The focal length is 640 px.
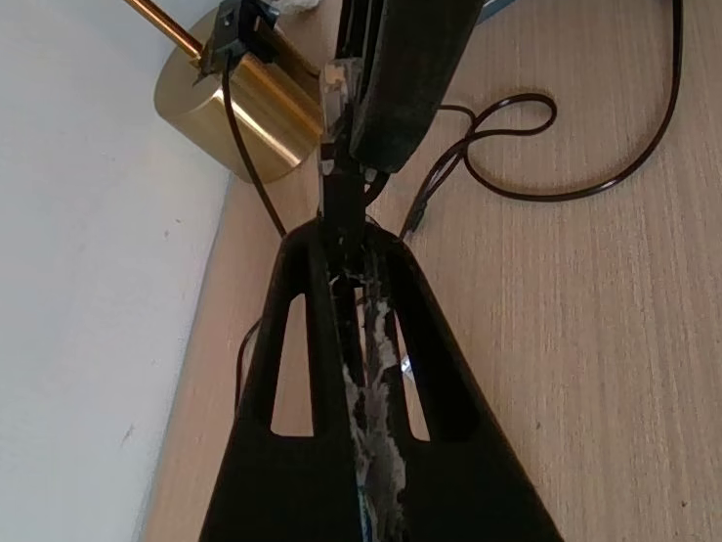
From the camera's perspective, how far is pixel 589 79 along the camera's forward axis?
0.395 meters

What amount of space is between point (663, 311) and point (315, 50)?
40.0cm

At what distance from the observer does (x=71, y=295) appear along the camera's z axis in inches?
17.22

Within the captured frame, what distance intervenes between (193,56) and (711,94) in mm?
349

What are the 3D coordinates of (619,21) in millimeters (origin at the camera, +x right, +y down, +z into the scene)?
(154, -151, 401)

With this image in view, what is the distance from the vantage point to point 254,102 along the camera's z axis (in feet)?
1.593

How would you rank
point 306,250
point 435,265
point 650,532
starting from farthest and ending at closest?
point 435,265
point 650,532
point 306,250

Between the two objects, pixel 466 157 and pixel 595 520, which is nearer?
pixel 595 520

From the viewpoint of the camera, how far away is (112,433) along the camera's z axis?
0.446 m

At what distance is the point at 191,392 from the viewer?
0.485 metres

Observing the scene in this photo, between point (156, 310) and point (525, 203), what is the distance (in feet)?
0.958

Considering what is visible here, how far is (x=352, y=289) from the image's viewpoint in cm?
11.9

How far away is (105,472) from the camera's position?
43.5cm

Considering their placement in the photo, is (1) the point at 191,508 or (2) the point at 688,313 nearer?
(2) the point at 688,313

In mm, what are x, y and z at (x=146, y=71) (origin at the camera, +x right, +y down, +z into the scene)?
(-187, -172, 530)

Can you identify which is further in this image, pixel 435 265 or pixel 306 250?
pixel 435 265

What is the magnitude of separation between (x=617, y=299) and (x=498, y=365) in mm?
70

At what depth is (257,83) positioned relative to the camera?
1.570 ft

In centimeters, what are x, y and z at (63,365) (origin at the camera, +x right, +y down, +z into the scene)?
(-21.0, 6.7, 42.4)

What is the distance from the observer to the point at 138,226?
496 mm

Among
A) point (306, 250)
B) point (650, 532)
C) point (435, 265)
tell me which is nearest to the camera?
point (306, 250)

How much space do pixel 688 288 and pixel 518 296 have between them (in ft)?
0.269

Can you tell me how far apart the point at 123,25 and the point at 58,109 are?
0.361 feet
